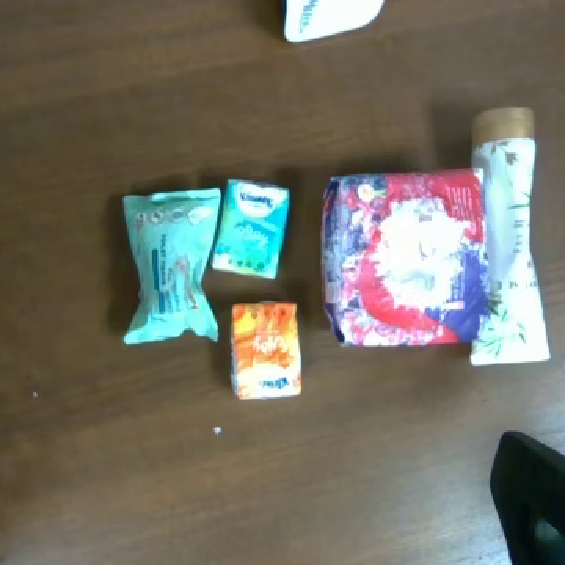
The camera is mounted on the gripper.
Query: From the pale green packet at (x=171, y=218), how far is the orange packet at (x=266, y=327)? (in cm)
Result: 11.3
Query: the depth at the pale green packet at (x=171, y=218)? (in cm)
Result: 39.7
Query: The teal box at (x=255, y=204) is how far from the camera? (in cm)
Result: 41.4
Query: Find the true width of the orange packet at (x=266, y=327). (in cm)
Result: 5.3
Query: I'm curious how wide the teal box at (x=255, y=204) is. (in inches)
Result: 2.0
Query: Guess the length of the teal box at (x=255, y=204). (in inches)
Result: 3.0
